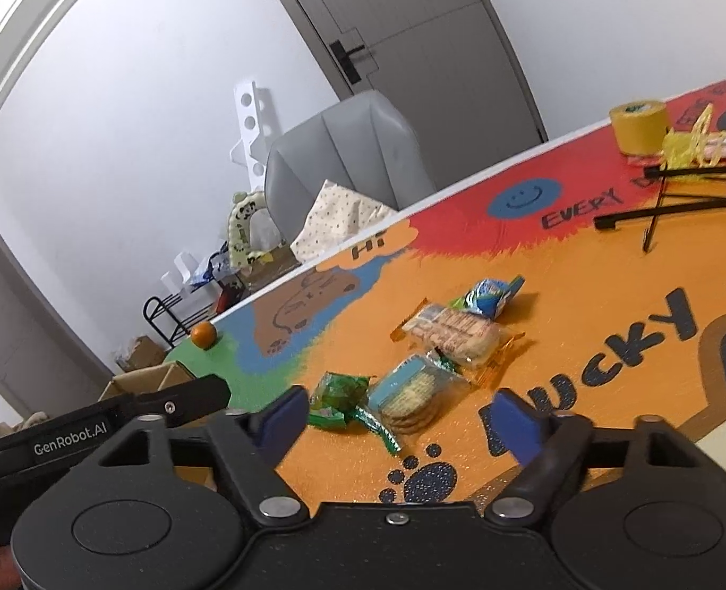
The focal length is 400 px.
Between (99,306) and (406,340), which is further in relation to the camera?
(99,306)

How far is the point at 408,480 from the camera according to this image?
23.7 cm

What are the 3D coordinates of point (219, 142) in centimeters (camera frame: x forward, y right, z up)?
(183.6, -74.6, 77.4)

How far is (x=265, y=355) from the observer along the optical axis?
1.529 ft

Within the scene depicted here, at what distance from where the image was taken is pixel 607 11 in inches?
28.12

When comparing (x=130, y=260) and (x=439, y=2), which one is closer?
(x=439, y=2)

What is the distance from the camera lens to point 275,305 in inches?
22.18

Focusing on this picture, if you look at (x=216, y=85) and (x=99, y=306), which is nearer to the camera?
(x=216, y=85)

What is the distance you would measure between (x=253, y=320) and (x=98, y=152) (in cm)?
203.8

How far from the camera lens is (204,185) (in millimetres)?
1956

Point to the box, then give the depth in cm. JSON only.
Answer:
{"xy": [141, 381], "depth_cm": 36.6}

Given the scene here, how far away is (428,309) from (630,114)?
345 mm

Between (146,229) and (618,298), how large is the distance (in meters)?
2.375

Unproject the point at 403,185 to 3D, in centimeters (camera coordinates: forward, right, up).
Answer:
(101.0, 10.4, 28.5)

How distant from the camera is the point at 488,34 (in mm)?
1542

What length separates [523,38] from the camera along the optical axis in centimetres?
136.6

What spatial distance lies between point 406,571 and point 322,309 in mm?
439

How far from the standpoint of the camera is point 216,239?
2122 millimetres
